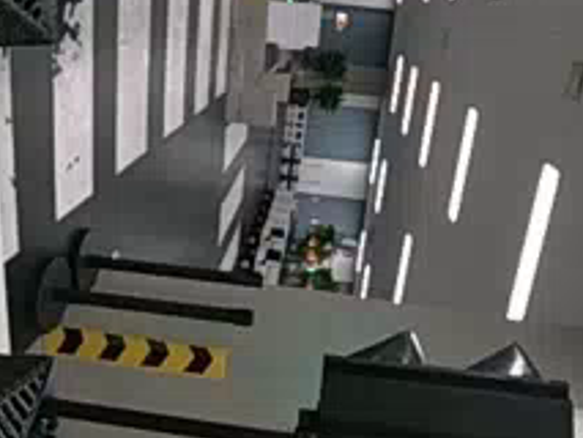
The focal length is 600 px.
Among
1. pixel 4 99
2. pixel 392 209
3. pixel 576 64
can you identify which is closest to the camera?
pixel 4 99

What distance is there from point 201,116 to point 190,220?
944 mm

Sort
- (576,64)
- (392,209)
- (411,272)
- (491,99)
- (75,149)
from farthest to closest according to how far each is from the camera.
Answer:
(392,209)
(411,272)
(491,99)
(576,64)
(75,149)

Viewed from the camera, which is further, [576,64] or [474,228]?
[474,228]

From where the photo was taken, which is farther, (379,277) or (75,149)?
(379,277)

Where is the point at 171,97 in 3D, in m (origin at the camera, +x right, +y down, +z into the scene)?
(-0.852, -0.861, 4.127)

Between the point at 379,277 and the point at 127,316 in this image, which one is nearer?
the point at 127,316

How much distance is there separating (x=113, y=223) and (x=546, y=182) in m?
2.911

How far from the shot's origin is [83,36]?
8.323 ft

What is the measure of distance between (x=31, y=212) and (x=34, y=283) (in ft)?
1.014

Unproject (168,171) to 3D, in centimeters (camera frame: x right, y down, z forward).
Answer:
(-91.5, -35.7, 435.3)

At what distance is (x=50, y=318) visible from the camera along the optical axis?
250.7cm

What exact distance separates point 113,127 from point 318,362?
1602mm

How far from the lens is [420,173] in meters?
8.927

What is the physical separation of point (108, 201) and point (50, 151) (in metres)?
0.789

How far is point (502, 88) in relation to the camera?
5.506 metres

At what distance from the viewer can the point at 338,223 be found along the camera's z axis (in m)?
15.121

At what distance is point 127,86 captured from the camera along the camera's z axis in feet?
10.467

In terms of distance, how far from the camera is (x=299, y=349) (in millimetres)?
2718

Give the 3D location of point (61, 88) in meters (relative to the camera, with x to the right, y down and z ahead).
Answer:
(-0.949, -0.537, 2.386)

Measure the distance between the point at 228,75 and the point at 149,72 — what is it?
117.55 inches

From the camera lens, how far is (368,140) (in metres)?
14.680

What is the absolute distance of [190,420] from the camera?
1717mm
